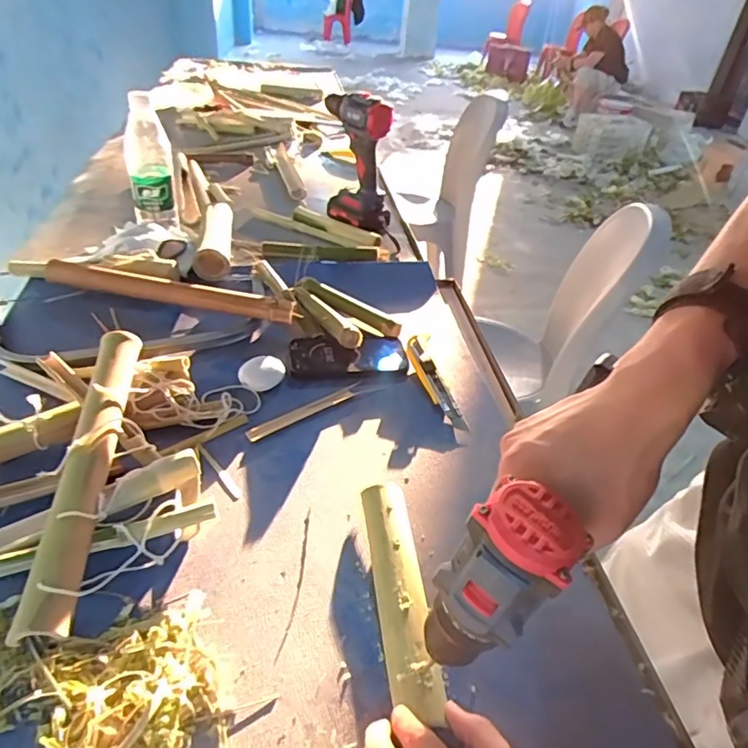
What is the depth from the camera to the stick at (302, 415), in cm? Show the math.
Edge pixels: (247, 438), (354, 389)
True size parallel to the image plane ≈ 13.4 cm
Size in pixels = sqrt((354 - 247)^2 + (438 - 389)^2) = 118 px
Focal length ≈ 550 px
Distance from the camera = focal length * true size / size in pixels = 550 * 13.4 / 118 = 62.5 cm
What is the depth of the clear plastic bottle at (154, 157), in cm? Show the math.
Edge pixels: (143, 91), (153, 221)
True size parallel to the image plane ≈ 19.9 cm
Size in pixels = sqrt((153 - 143)^2 + (221 - 91)^2) = 130 px
Distance from the camera = focal length * true size / size in pixels = 550 * 19.9 / 130 = 84.2 cm
